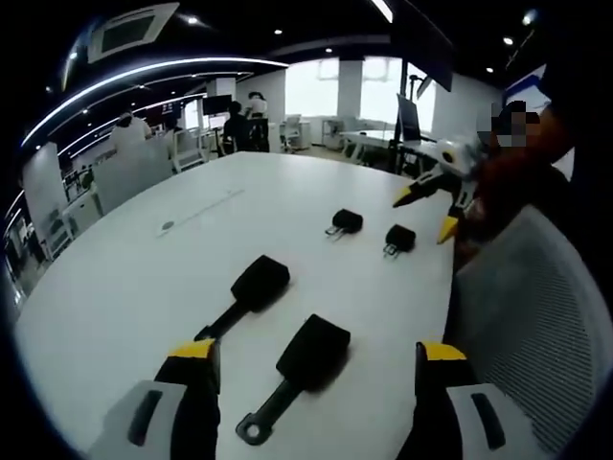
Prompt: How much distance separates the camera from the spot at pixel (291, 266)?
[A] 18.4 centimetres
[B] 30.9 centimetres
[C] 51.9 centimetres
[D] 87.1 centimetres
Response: B

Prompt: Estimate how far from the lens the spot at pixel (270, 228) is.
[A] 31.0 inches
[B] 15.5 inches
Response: B

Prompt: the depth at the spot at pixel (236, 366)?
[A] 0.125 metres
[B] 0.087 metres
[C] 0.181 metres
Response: C

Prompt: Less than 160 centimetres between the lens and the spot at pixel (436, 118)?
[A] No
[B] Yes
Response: A

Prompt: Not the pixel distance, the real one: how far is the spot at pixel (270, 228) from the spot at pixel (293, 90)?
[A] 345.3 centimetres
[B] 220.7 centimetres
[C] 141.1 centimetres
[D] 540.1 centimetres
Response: D

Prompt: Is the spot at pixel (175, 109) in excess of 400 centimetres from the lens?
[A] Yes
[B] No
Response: B

